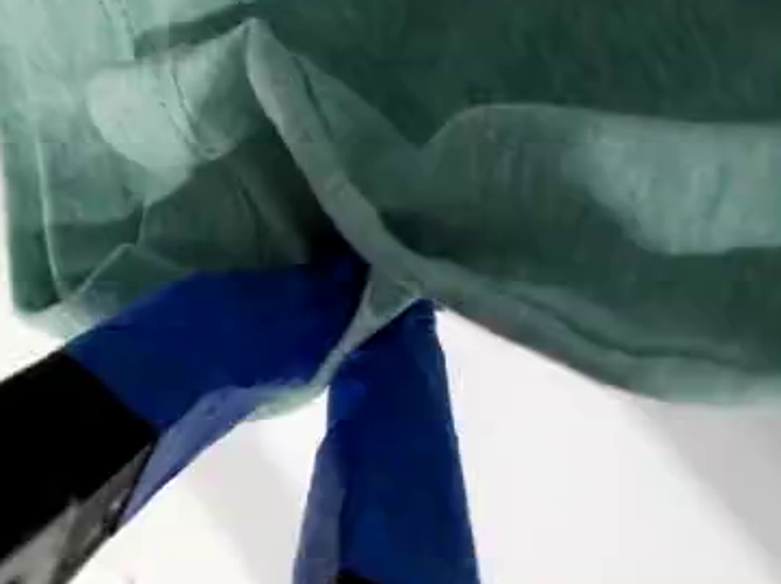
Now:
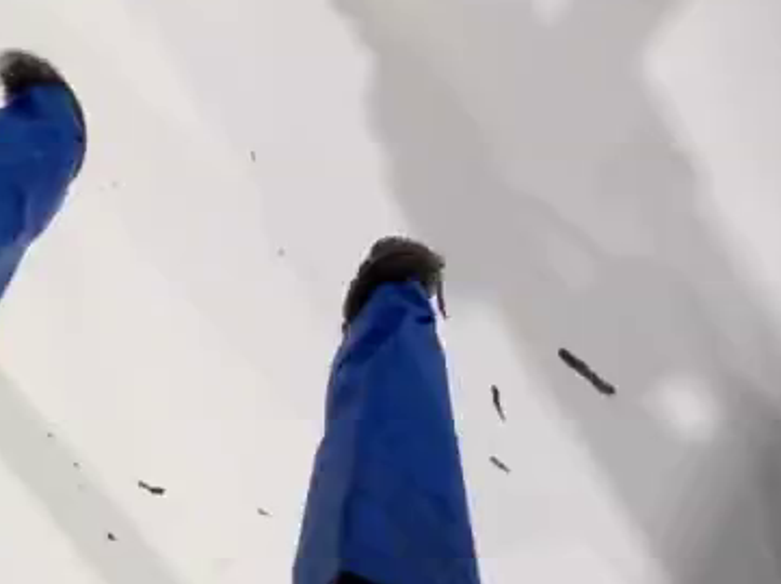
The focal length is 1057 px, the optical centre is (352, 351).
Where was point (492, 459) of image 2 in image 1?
out of view
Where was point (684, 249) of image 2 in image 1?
out of view
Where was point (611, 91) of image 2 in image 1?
out of view
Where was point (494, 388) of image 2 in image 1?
out of view
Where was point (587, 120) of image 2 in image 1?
out of view
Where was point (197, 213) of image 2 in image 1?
[720, 527]
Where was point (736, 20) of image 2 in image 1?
out of view
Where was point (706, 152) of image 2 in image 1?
out of view
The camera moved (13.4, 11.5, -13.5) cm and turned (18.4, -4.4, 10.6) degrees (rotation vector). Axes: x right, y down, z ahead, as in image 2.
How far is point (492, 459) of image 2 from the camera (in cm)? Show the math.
Match in image 1: out of view, so can't triangulate
Depth: about 26.9 cm
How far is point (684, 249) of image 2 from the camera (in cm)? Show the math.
Match in image 1: out of view, so can't triangulate
Depth: about 22.9 cm
